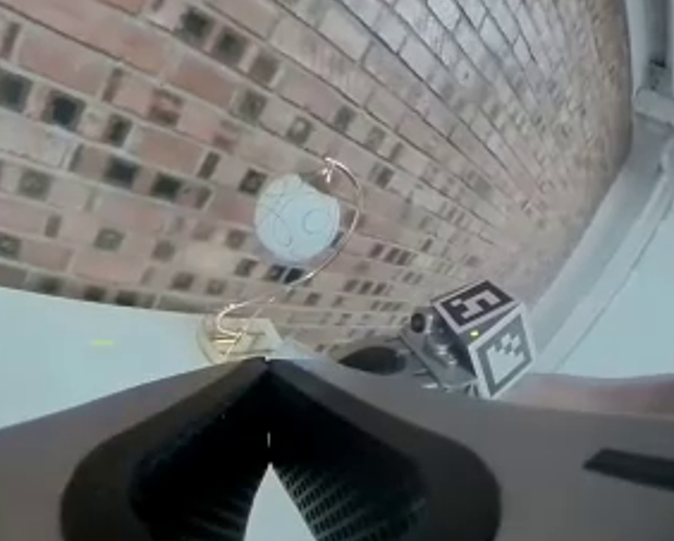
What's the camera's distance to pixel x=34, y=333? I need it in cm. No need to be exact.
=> 42 cm
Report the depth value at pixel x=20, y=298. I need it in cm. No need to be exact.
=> 43 cm
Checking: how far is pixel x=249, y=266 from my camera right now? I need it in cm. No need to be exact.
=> 75 cm
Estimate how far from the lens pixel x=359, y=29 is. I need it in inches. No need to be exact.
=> 21 in
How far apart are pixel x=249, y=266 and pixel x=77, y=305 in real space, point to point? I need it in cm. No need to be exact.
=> 35 cm
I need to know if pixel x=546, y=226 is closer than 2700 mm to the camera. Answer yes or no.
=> yes
